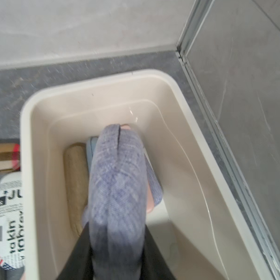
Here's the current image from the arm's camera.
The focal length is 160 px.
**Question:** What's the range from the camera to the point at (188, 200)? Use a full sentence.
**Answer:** The distance between the lens and the point at (188, 200) is 25.8 centimetres.

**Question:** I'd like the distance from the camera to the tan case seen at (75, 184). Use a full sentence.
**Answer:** Looking through the camera, the tan case seen at (75, 184) is about 26.8 centimetres away.

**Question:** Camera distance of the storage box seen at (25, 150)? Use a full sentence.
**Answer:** The depth of the storage box seen at (25, 150) is 17.2 centimetres.

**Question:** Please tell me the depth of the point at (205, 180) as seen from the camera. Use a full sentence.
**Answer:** The point at (205, 180) appears at a camera distance of 21.6 centimetres.

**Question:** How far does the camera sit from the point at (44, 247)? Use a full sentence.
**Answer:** The point at (44, 247) has a depth from the camera of 16.1 centimetres.

